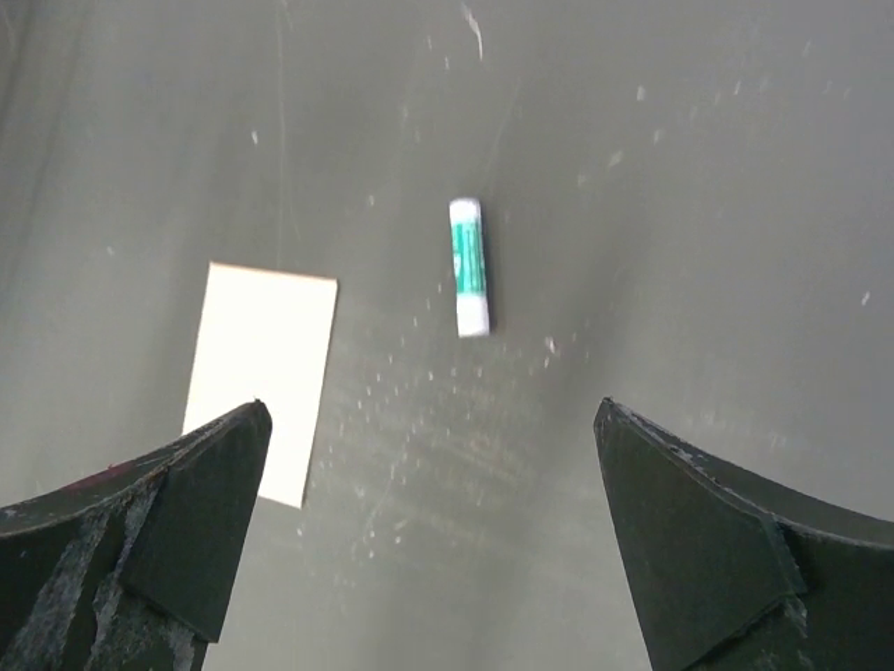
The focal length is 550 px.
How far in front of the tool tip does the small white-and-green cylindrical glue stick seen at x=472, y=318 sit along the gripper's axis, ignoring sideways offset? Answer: 148 millimeters
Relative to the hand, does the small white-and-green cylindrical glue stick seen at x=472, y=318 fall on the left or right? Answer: right
